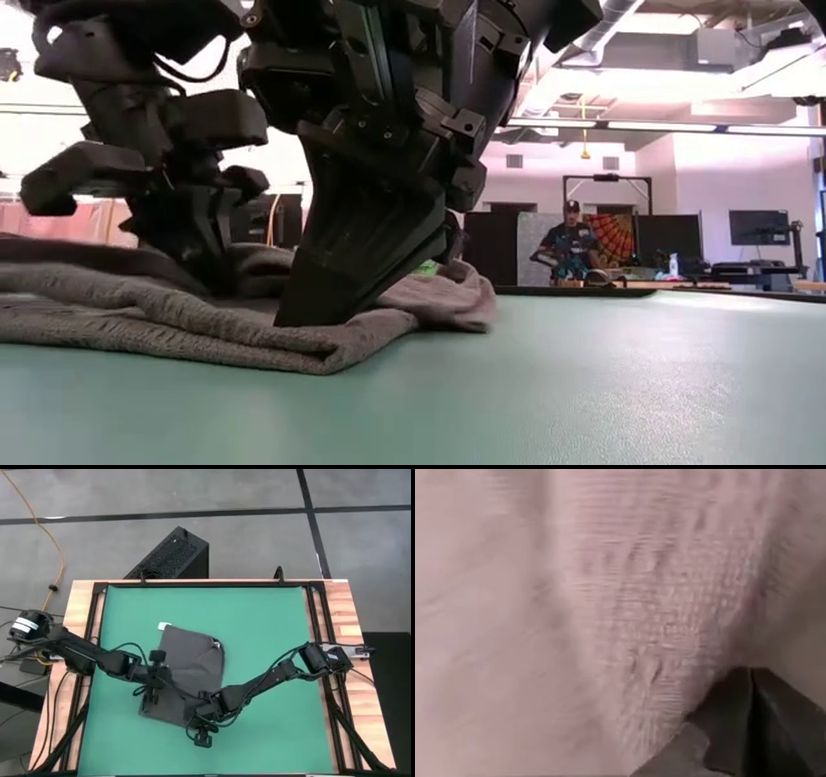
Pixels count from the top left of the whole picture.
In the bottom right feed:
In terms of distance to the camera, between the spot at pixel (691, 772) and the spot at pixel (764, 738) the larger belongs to the spot at pixel (764, 738).
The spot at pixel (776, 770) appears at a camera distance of 7 cm.
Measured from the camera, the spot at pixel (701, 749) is 6 cm away.
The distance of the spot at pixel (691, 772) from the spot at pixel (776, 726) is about 2 cm.
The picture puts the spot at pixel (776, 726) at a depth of 7 cm.
